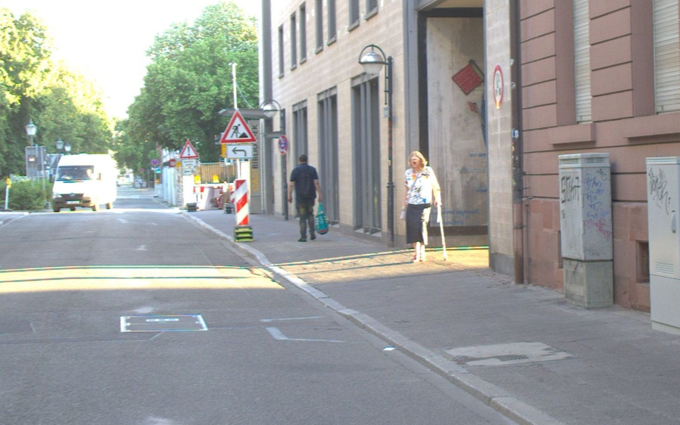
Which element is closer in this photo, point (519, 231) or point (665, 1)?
point (665, 1)

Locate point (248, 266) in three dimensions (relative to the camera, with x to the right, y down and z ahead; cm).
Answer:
(-157, 91, 2688)

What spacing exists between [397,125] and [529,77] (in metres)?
10.5

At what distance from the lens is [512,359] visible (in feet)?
41.2

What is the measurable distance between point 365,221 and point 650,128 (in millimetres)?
19632

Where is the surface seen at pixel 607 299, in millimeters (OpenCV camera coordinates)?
(2674, 863, 15751)

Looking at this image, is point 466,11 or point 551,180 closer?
point 551,180

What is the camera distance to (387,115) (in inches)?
1275

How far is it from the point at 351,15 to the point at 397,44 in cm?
613

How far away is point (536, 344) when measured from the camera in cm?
1331

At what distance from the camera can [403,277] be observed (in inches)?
837

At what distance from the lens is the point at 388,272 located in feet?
73.9

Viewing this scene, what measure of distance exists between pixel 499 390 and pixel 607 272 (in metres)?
5.10

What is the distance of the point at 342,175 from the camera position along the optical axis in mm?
37982

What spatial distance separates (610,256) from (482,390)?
16.7 ft

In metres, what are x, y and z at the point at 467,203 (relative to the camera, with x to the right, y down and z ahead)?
(2.25, -0.15, 27.78)

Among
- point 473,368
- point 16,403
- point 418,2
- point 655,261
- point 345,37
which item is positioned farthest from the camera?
point 345,37

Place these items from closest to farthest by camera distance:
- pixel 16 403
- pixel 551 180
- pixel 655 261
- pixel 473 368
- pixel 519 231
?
1. pixel 16 403
2. pixel 473 368
3. pixel 655 261
4. pixel 551 180
5. pixel 519 231

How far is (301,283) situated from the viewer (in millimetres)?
22136

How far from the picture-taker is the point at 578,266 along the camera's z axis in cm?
1633

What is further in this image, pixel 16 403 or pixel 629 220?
pixel 629 220

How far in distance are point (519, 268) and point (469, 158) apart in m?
7.49

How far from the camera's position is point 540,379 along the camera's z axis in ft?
37.4
